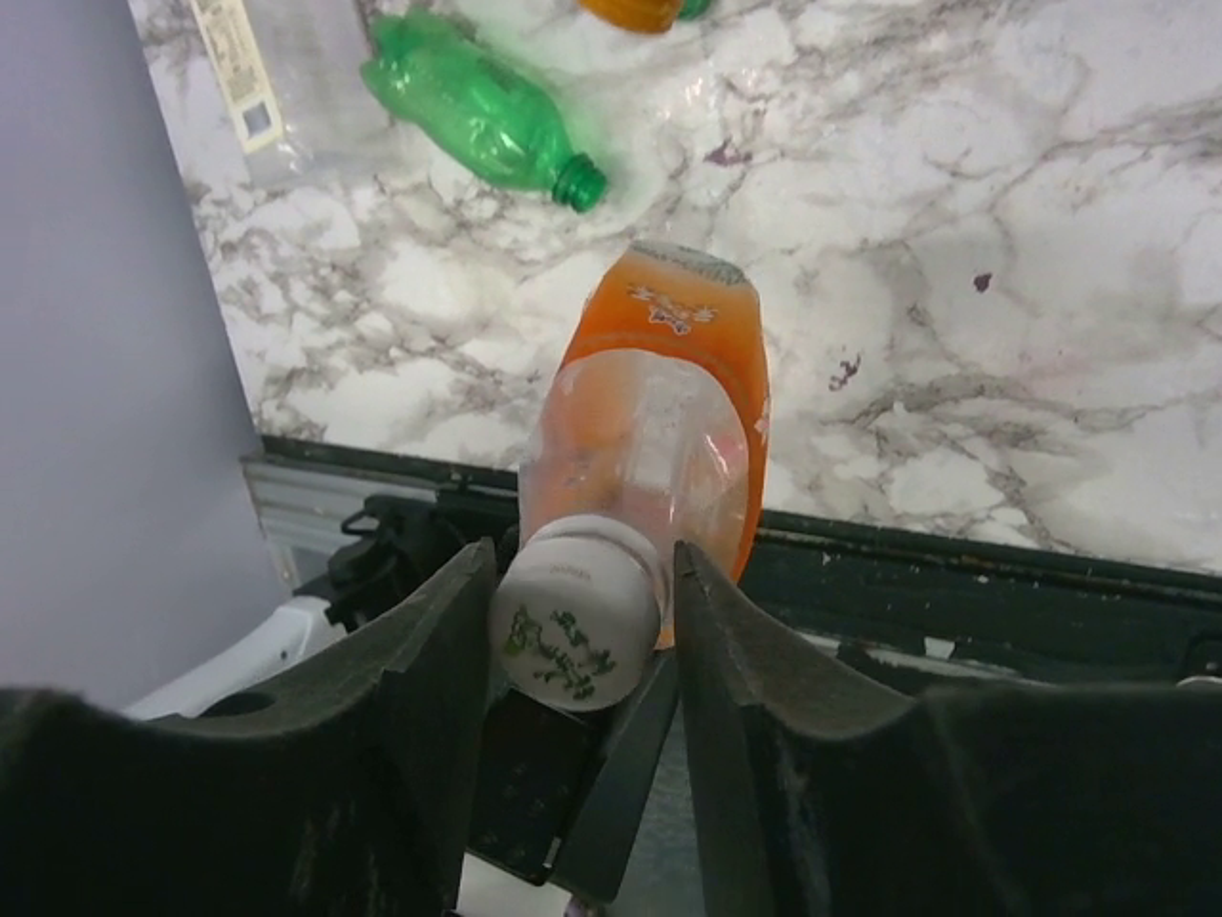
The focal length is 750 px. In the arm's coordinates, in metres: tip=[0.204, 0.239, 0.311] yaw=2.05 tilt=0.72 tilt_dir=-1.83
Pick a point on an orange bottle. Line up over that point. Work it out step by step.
Orange bottle: pixel (646, 453)
Going straight down, the gripper lands at: (924, 301)
Offset right in the picture ≈ 0.003 m
Offset up in the picture ≈ 0.017 m (as if seen from straight overhead; perspective puts the point's pixel below the landing spot)
Picture right, in the arm's axes = (cos(yaw), sin(yaw)) = (cos(2.05), sin(2.05)) = (-0.461, 0.887)
Picture up, in the arm's axes = (-sin(yaw), cos(yaw)) = (-0.887, -0.461)
Move = offset right × picture right + offset up × picture up = 0.003 × (-0.461, 0.887) + 0.017 × (-0.887, -0.461) = (-0.016, -0.005) m
New position = tip + move = (0.204, 0.239) + (-0.016, -0.005) = (0.188, 0.234) m
Length of the move = √((-0.016)² + (-0.005)²) = 0.017 m
Lined up before the move (within 0.02 m)? 0.017 < 0.02, so yes
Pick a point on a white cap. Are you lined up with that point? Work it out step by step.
White cap: pixel (575, 621)
Going straight down, the gripper lands at: (924, 301)
Offset right in the picture ≈ 0.013 m (as if seen from straight overhead; perspective puts the point's pixel left of the landing spot)
Offset up in the picture ≈ 0.002 m
Picture right, in the arm's axes = (cos(yaw), sin(yaw)) = (cos(2.05), sin(2.05)) = (-0.461, 0.887)
Picture up, in the arm's axes = (-sin(yaw), cos(yaw)) = (-0.887, -0.461)
Move = offset right × picture right + offset up × picture up = 0.013 × (-0.461, 0.887) + 0.002 × (-0.887, -0.461) = (-0.008, 0.011) m
New position = tip + move = (0.204, 0.239) + (-0.008, 0.011) = (0.196, 0.250) m
Length of the move = √((-0.008)² + 0.011²) = 0.014 m
Lined up (within 0.02 m)? 0.014 < 0.02, so yes
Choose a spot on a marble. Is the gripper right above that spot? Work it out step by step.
Marble: pixel (961, 191)
Going straight down, the gripper lands at: (924, 301)
Offset right in the picture ≈ 0.011 m
Offset up in the picture ≈ 0.053 m
Picture right, in the arm's axes = (cos(yaw), sin(yaw)) = (cos(2.05), sin(2.05)) = (-0.461, 0.887)
Picture up, in the arm's axes = (-sin(yaw), cos(yaw)) = (-0.887, -0.461)
Move = offset right × picture right + offset up × picture up = 0.011 × (-0.461, 0.887) + 0.053 × (-0.887, -0.461) = (-0.052, -0.015) m
New position = tip + move = (0.204, 0.239) + (-0.052, -0.015) = (0.152, 0.224) m
Length of the move = √((-0.052)² + (-0.015)²) = 0.054 m
Lined up (within 0.02 m)? 0.054 ≥ 0.02, so no
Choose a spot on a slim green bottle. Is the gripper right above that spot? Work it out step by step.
Slim green bottle: pixel (430, 75)
Going straight down, the gripper lands at: (924, 301)
Offset right in the picture ≈ -0.264 m
Offset up in the picture ≈ 0.112 m
Picture right, in the arm's axes = (cos(yaw), sin(yaw)) = (cos(2.05), sin(2.05)) = (-0.461, 0.887)
Picture up, in the arm's axes = (-sin(yaw), cos(yaw)) = (-0.887, -0.461)
Move = offset right × picture right + offset up × picture up = -0.264 × (-0.461, 0.887) + 0.112 × (-0.887, -0.461) = (0.022, -0.286) m
New position = tip + move = (0.204, 0.239) + (0.022, -0.286) = (0.226, -0.047) m
Length of the move = √(0.022² + (-0.286)²) = 0.287 m
Lined up (within 0.02 m)? 0.287 ≥ 0.02, so no
